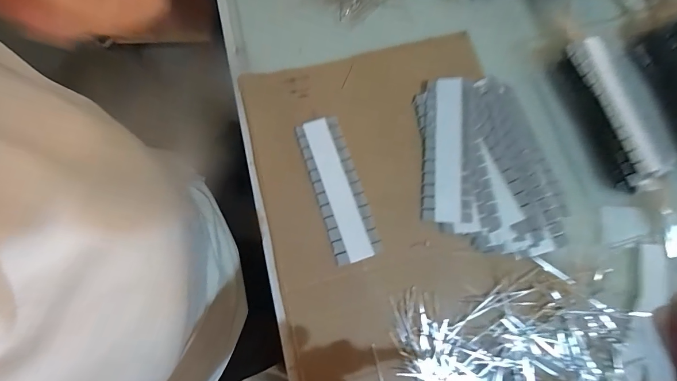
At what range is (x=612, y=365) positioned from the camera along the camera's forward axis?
0.25 metres

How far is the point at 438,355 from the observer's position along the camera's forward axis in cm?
25.0

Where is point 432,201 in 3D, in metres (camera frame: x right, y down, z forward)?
(0.080, 0.009, 0.275)

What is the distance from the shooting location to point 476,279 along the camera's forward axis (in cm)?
26.4

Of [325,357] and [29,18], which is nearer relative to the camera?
[29,18]

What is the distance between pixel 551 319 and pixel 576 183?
12.0 centimetres

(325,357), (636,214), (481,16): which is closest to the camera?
(325,357)

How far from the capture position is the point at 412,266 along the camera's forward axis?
0.872 feet

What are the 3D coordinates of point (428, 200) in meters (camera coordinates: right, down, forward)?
(0.077, 0.009, 0.275)

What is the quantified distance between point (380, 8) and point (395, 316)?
29.1 centimetres

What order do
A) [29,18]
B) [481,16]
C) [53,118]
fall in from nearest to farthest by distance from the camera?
[29,18] → [53,118] → [481,16]

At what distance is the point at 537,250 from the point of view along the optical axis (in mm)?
263

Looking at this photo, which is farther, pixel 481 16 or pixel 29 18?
pixel 481 16

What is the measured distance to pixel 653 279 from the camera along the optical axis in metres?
0.27

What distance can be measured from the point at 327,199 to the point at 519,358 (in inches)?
7.74

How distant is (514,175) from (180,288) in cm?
29.2

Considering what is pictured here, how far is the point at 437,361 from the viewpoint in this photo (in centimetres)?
24.9

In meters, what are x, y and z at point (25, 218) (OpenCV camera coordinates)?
(-0.159, 0.014, 0.163)

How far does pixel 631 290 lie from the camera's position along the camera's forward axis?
266mm

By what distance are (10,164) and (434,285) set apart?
0.913 feet

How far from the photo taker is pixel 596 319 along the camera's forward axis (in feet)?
0.85

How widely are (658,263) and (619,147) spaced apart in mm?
103
